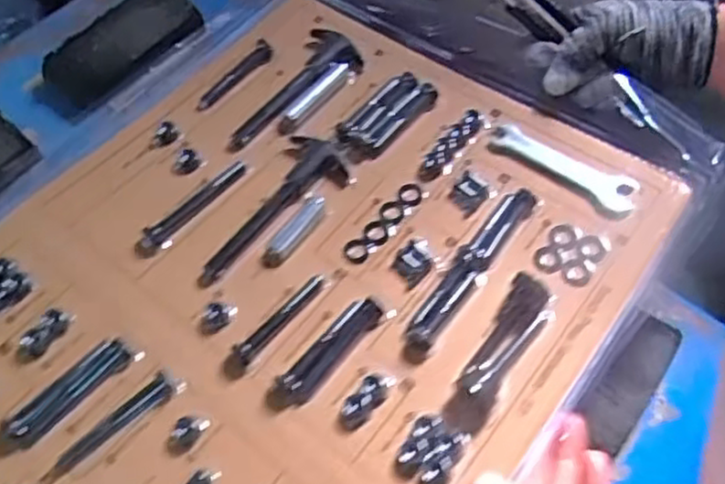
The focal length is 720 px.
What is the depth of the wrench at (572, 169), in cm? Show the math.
Edge pixels: (489, 139), (634, 205)
True size across the line of sight ≈ 11.6 cm
Size in pixels = √((634 − 489)² + (205 − 139)²) = 159 px
Depth = focal length × true size ÷ size in pixels = 720 × 11.6 ÷ 159 = 52.5 cm
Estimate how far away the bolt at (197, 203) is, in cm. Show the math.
Edge pixels: (136, 252), (247, 170)
True size across the line of sight ≈ 9.9 cm
Size in pixels = √((247 − 136)² + (252 − 170)²) = 138 px
Depth = focal length × true size ÷ size in pixels = 720 × 9.9 ÷ 138 = 51.7 cm
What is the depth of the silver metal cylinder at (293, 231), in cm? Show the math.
Edge pixels: (324, 198), (263, 265)
True size across the line of sight ≈ 6.4 cm
Size in pixels = √((324 − 263)² + (265 − 198)²) = 91 px
Depth = focal length × true size ÷ size in pixels = 720 × 6.4 ÷ 91 = 50.6 cm
